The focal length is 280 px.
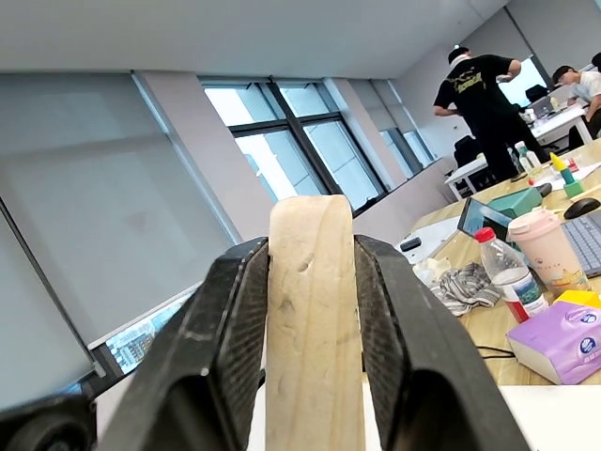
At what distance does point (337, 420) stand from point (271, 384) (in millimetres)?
23

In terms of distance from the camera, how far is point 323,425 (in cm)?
8.1

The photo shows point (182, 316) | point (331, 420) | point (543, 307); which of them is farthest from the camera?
point (543, 307)

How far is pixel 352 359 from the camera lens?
0.284 feet

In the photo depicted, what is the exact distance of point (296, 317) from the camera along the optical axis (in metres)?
0.09

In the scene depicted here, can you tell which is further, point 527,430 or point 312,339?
point 527,430

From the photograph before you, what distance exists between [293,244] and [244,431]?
0.05 m

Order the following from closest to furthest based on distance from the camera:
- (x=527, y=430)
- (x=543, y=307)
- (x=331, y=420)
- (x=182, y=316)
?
(x=182, y=316)
(x=331, y=420)
(x=527, y=430)
(x=543, y=307)

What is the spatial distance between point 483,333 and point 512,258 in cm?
19.4

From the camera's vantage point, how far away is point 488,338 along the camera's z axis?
0.60 meters

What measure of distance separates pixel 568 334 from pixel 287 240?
539 mm

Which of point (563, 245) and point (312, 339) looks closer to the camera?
point (312, 339)

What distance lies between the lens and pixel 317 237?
9.2cm

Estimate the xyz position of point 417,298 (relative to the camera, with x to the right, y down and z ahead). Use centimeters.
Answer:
(2.4, 1.4, 6.2)

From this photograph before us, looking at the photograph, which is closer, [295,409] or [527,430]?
[295,409]

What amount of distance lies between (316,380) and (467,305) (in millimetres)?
771

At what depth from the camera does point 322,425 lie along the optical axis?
81 millimetres

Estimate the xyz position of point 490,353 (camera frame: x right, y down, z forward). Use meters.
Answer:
(0.362, 0.235, 0.562)

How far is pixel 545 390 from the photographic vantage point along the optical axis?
16.65 inches

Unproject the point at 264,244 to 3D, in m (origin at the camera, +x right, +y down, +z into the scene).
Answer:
(-0.014, 0.003, 0.094)

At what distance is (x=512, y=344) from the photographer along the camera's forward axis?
0.50m

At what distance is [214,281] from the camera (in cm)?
7.1

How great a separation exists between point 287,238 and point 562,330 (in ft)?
1.80
